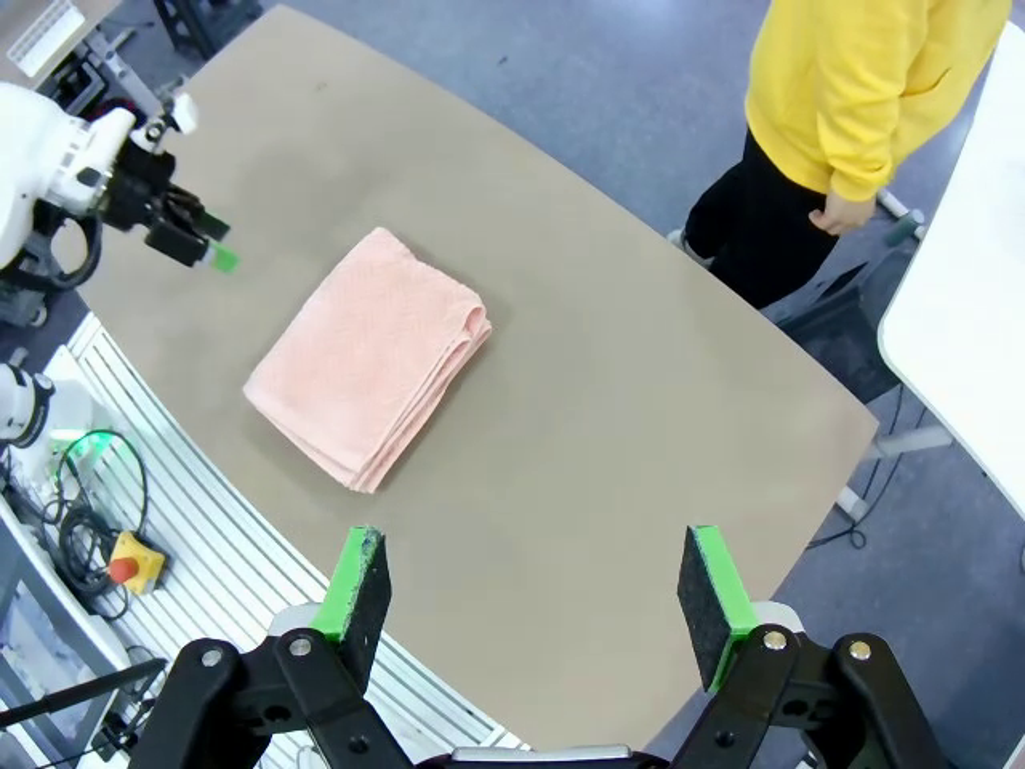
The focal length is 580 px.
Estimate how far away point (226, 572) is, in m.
0.797
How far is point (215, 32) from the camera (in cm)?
178.6
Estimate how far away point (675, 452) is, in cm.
67.2
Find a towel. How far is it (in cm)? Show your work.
Location: (354, 377)
Endpoints: (301, 447), (433, 270)
Span in the image = sqrt((433 - 301)**2 + (447 - 270)**2) = 221 px
Real span ~ 25.0 cm
Depth = focal length * real span / span in the image = 580 * 25.0 / 221 = 65.6 cm
